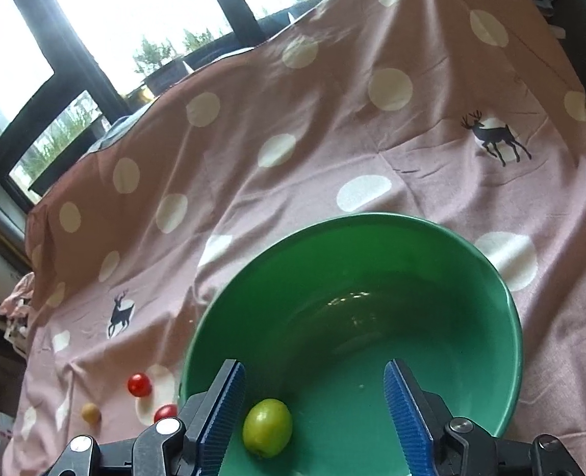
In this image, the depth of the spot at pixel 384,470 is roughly 16 cm.
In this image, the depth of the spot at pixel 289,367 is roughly 24 cm.
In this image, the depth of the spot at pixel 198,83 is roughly 53 cm.
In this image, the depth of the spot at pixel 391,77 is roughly 41 cm.
